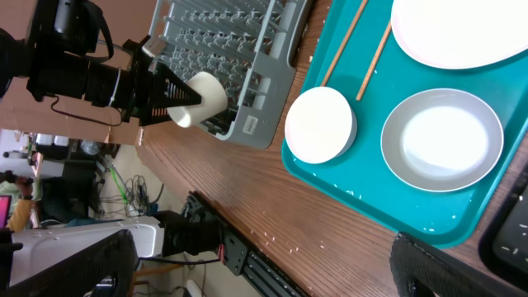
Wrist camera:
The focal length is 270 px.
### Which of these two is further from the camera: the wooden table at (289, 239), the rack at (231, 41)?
the rack

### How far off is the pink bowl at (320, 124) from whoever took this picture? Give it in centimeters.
43.7 cm

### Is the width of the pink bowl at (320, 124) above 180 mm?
no

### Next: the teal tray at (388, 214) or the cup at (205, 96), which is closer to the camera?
the teal tray

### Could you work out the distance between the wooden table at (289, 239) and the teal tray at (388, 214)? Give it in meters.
0.186 m

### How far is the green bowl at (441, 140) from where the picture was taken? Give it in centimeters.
33.7 cm

